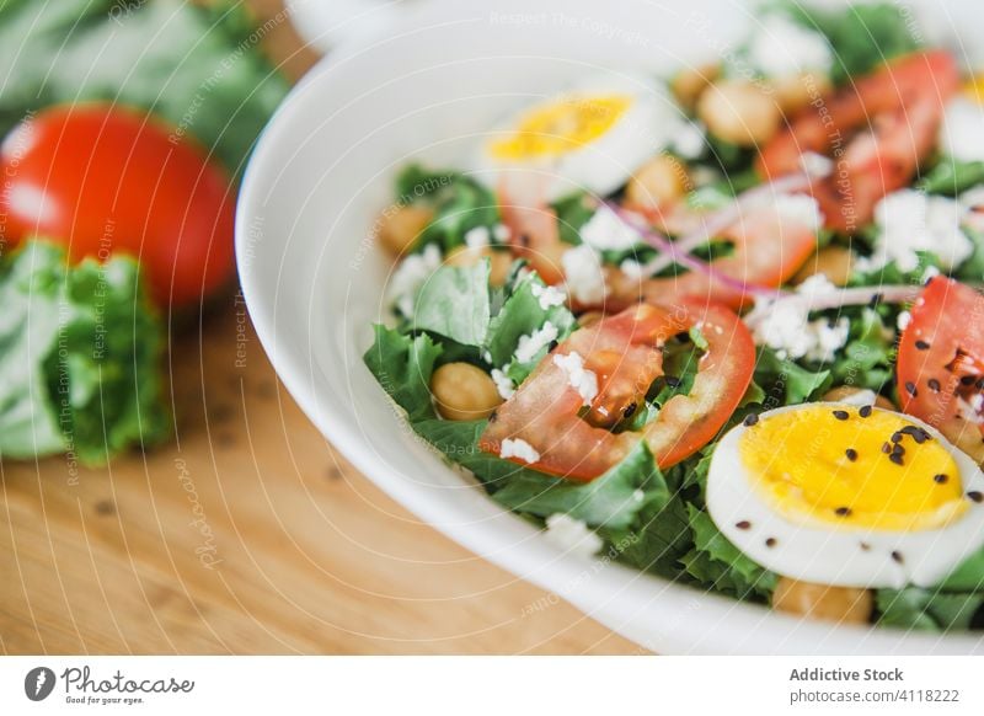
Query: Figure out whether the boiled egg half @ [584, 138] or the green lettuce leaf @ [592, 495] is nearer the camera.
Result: The green lettuce leaf.
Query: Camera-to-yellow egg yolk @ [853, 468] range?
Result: 241 mm.
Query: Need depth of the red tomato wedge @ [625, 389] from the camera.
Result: 250 mm.
